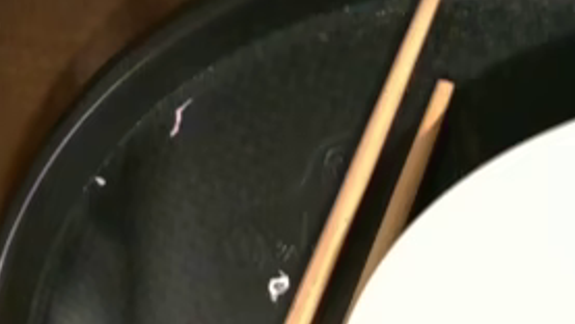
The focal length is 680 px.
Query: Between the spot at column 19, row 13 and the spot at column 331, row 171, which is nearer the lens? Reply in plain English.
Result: Weighing the spot at column 331, row 171 against the spot at column 19, row 13 for camera distance, the nearer is the spot at column 331, row 171.
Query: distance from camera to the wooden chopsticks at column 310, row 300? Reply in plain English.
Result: The z-distance from the camera to the wooden chopsticks at column 310, row 300 is 21.7 centimeters.
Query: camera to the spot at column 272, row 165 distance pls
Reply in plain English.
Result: Along the camera's viewing axis, the spot at column 272, row 165 is 22.1 centimeters out.
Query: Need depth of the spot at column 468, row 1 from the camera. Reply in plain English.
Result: Seen from the camera, the spot at column 468, row 1 lies at a depth of 19.8 centimeters.
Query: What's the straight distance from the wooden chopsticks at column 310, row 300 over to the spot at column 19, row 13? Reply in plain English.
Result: Measured point to point, the wooden chopsticks at column 310, row 300 and the spot at column 19, row 13 are 15.7 centimeters apart.
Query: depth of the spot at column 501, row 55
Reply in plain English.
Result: The z-distance from the camera to the spot at column 501, row 55 is 19.7 centimeters.
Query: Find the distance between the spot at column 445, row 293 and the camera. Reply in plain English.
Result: The photo places the spot at column 445, row 293 at a depth of 20.0 centimeters.
